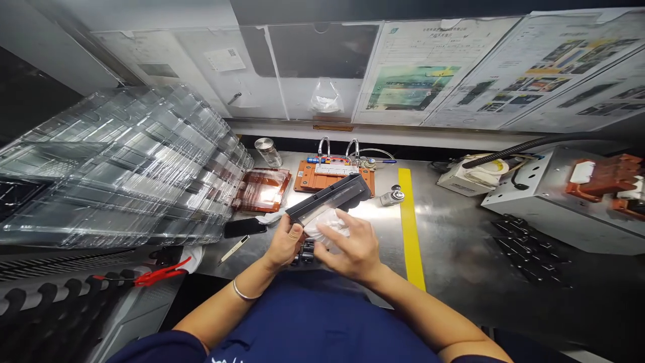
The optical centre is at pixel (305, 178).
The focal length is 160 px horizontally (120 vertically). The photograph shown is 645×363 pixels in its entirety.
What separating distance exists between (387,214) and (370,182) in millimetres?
192

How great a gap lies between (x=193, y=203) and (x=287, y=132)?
1.598 ft

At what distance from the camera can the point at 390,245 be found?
1.862 feet

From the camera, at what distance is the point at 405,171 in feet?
2.323

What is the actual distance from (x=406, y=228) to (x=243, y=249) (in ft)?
2.031

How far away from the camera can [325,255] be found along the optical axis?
24.9 cm

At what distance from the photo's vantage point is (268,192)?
0.641 metres

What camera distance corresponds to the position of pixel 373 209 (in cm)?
67.0

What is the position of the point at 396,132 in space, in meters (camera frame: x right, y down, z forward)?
(0.358, -0.242, 0.622)

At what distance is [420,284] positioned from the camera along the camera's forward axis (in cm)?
50.5

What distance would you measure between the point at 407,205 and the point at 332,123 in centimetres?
51.4

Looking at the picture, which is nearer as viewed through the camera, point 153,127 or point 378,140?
point 153,127

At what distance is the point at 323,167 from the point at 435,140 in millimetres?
475

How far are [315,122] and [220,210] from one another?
1.783ft

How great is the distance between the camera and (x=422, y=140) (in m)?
0.644

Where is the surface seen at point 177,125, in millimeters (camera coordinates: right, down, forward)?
(-303, -166, 374)

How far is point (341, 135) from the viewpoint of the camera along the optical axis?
0.643m

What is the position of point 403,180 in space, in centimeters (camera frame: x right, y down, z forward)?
(43.0, 1.1, 69.4)

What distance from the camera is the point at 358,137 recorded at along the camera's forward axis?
25.51 inches
